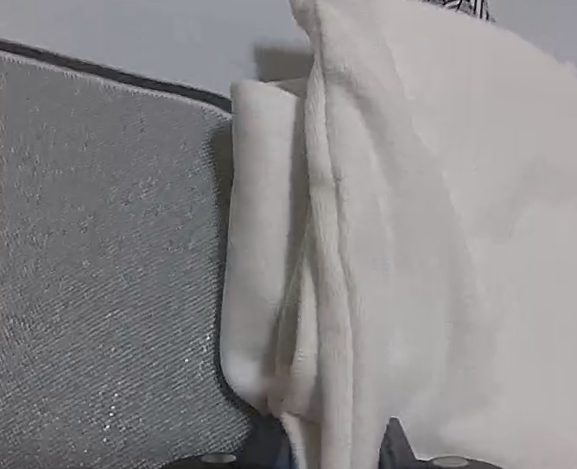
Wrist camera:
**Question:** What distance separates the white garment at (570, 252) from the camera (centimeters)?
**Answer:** 18.8

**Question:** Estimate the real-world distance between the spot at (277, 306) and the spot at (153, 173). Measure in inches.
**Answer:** 2.8

